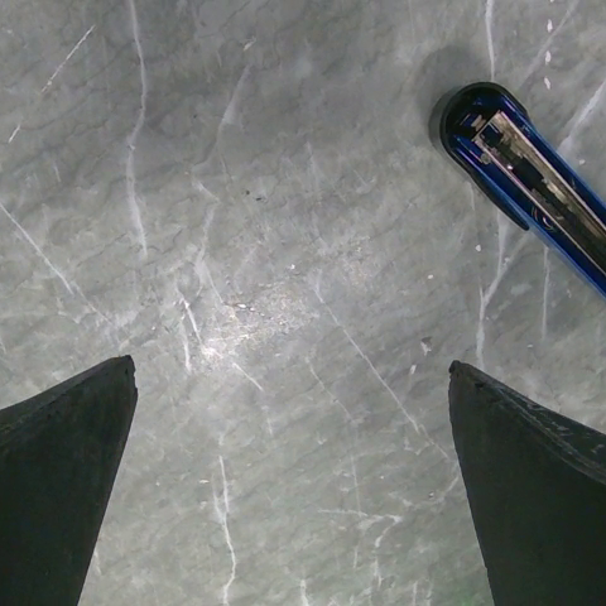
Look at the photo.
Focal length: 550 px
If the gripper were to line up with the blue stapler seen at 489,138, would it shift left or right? Right.
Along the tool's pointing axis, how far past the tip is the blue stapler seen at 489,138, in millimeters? 79 mm.
